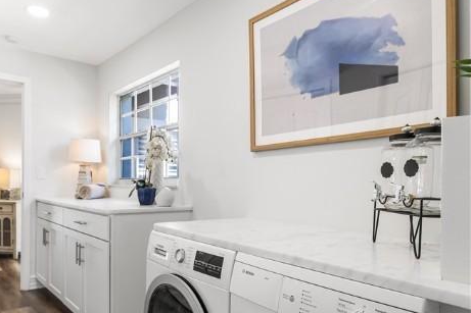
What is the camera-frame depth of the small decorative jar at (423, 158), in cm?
121.0
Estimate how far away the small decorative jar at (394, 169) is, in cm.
131.2
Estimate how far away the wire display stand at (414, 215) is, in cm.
125.3
